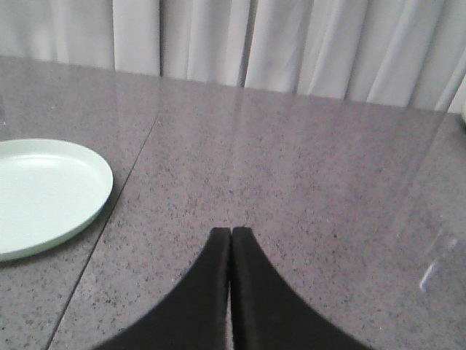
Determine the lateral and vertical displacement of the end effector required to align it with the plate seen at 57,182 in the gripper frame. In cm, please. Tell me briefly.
Go 18.8 centimetres to the left and 9.2 centimetres down.

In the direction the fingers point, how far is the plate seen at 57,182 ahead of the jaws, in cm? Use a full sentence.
Projected onto the approach axis, the distance from the fingertips to the plate seen at 57,182 comes to 26.1 centimetres.

